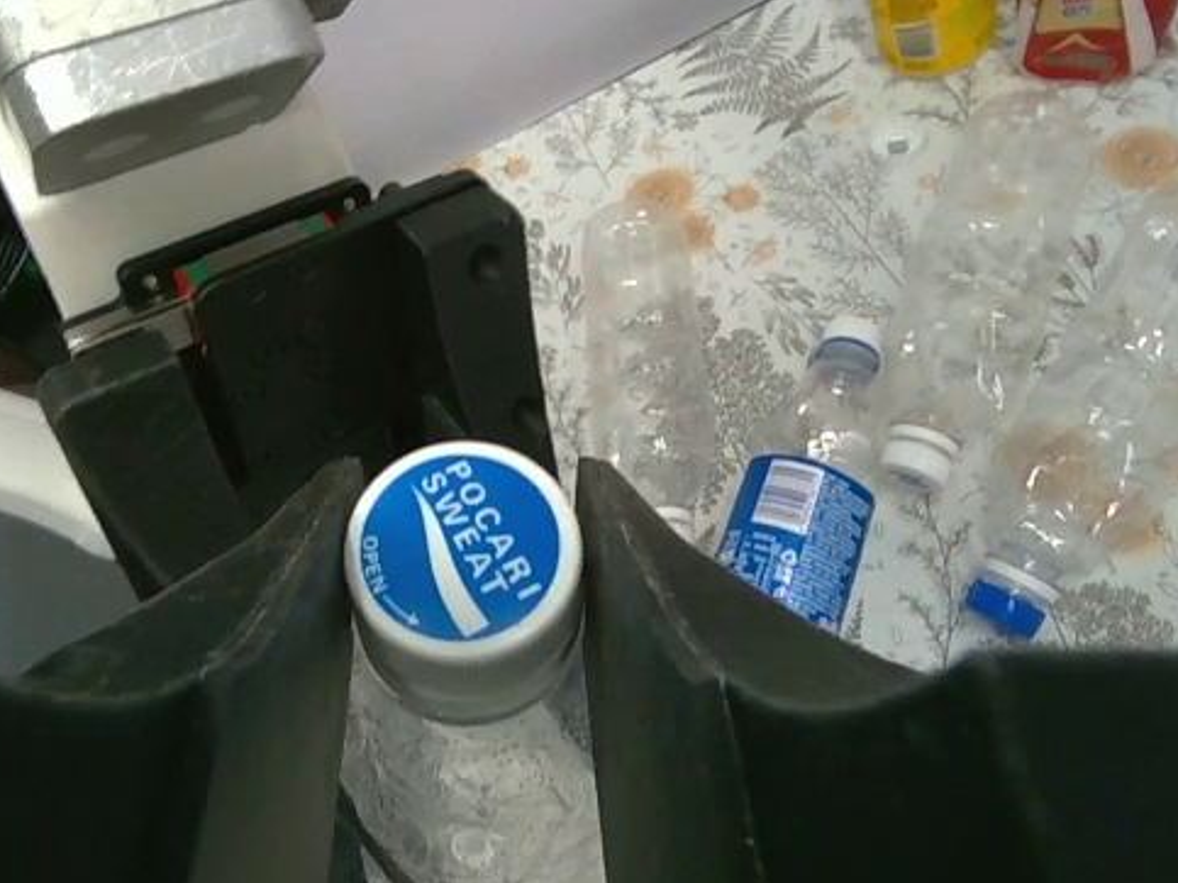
### If a sensor reports each object's distance from the lens in meters, which reading would be lower, the white cap near (915, 457) or the bottle cap near (462, 537)?
the bottle cap

### After a left-right flip of the image, is the blue cap near (1003, 606) to the left or right of the bottle cap near (462, 537)?
left

### To crop away whatever lies beyond the bottle cap near (462, 537), on the side opposite the blue cap near (1003, 606), which edge of the image would you trim, right or left?
left

### Is the horizontal gap from the white cap near (915, 457) to the right edge bigger than half the image width?
no

### Would the lens need a shorter focus distance for the bottle cap near (462, 537) than for the blue cap near (1003, 606)?
yes

